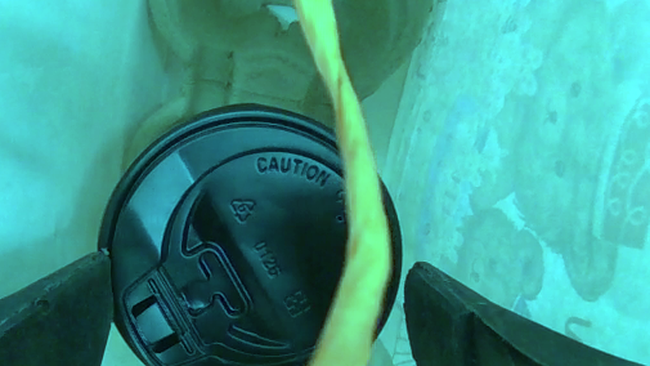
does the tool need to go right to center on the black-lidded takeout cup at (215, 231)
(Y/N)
N
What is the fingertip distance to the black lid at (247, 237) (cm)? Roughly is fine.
1cm
